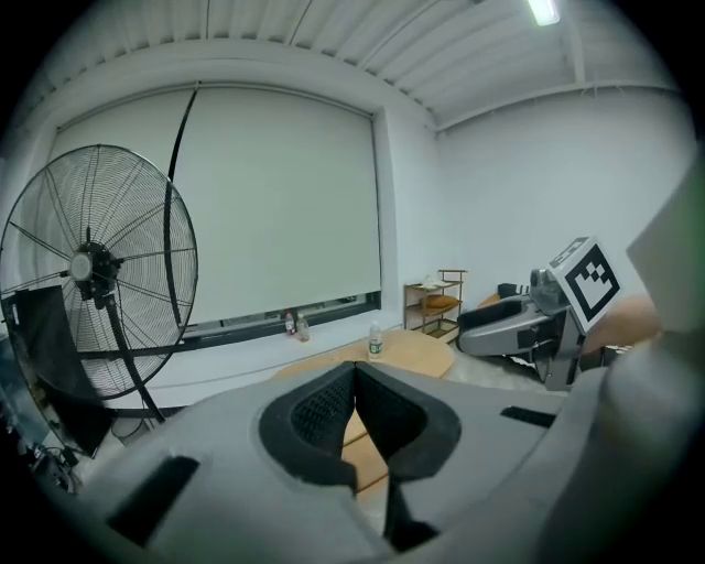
Work out how far the point at 371,163 is from the point at 274,171. [metres] Leave out the unit.

1.00

Work out how far the point at 432,241 is from the point at 467,367. [metres] Leave out the unit.

1.39

Work out how far the point at 279,166 is from the point at 481,339. [metres] Leave out the unit.

1.51

For this image, determine the depth of the point at 432,241. [metres] Leave out the unit.

1.83

